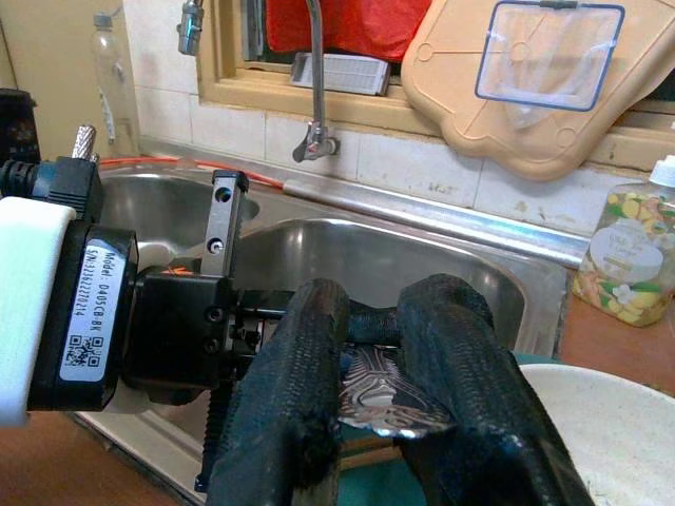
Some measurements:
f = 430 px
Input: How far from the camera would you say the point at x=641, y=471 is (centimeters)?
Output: 20.1 cm.
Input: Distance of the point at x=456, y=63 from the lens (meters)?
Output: Maybe 0.534 m.
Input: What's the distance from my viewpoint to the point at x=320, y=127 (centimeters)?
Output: Roughly 62.5 cm from the viewpoint.
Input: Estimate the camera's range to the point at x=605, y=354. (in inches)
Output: Around 14.2 in.
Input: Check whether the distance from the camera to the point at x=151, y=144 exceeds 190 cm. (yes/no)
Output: no
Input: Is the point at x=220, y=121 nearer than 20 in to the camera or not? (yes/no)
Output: no
